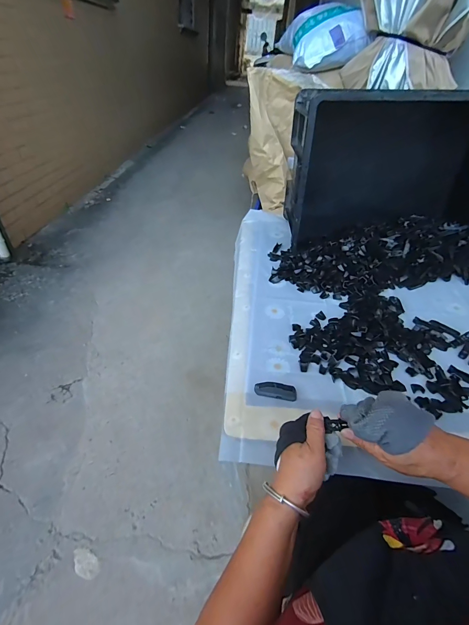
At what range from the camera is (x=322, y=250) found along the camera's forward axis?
0.850 meters

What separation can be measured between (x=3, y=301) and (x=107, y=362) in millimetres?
615

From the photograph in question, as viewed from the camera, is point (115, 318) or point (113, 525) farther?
point (115, 318)

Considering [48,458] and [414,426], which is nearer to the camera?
[414,426]

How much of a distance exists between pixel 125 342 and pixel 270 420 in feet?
2.936

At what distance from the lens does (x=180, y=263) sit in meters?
1.758

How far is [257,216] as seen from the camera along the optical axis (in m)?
1.152

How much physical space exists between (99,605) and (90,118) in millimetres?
2743

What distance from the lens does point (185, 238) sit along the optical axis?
1.970 metres

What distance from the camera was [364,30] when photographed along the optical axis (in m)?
1.295

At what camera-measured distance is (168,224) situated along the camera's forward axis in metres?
2.077

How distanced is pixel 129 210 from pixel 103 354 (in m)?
1.304

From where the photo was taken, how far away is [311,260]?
833 mm

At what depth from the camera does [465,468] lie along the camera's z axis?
32.3 centimetres

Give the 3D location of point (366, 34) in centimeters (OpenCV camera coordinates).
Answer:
(56.4, -118.8, 129.9)

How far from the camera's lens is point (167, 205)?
231.9 centimetres

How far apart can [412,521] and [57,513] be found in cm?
85.4

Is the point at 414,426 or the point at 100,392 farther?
the point at 100,392

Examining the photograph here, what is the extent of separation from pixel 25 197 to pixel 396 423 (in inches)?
79.59

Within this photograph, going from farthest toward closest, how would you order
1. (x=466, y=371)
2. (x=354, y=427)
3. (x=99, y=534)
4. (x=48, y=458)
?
(x=48, y=458) → (x=99, y=534) → (x=466, y=371) → (x=354, y=427)

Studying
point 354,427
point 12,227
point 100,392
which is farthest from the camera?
point 12,227

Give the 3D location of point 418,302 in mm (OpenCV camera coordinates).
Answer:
(460, -24, 760)

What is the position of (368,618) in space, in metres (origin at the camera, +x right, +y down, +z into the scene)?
(0.100, 0.229, 0.227)
